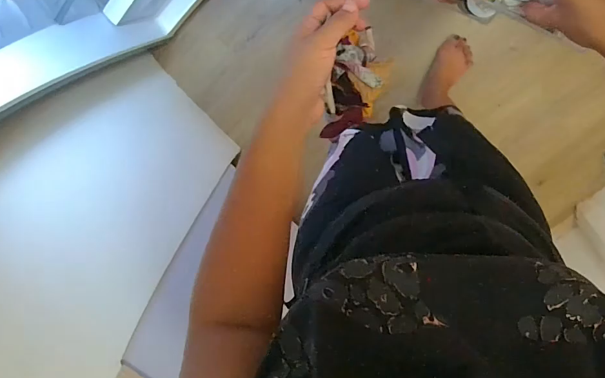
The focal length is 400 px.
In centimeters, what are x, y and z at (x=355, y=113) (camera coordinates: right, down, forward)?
(4.8, -7.0, 36.5)

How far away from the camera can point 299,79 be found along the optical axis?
0.33 metres

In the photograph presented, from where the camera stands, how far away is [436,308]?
181 mm

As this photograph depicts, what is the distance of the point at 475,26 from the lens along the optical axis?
1.01m

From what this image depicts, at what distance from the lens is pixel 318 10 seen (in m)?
0.34

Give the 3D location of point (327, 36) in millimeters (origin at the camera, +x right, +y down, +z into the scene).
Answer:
(16, -130, 323)

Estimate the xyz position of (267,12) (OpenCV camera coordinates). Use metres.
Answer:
(-0.125, -0.514, 1.090)

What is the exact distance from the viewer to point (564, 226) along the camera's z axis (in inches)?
47.85

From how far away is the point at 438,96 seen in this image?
1.05 m

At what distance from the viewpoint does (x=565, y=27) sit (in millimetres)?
272

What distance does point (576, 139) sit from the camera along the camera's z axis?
3.688 ft

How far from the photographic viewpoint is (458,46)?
99.9 cm
